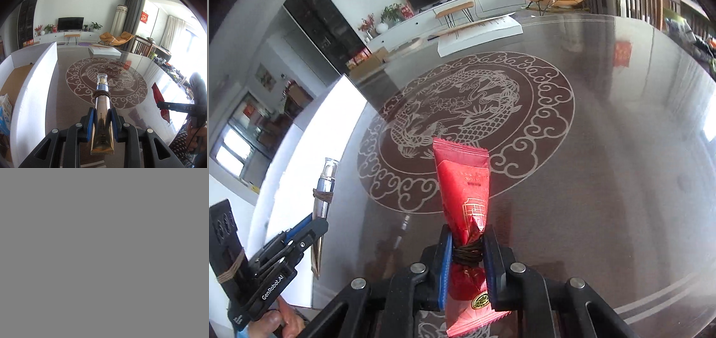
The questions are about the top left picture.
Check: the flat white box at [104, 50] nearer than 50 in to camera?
Yep.
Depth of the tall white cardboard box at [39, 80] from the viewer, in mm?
About 138 mm.
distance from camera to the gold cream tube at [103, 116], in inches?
Estimated at 4 in.
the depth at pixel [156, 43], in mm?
It's 2288 mm away.
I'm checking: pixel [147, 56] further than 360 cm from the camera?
Nope.
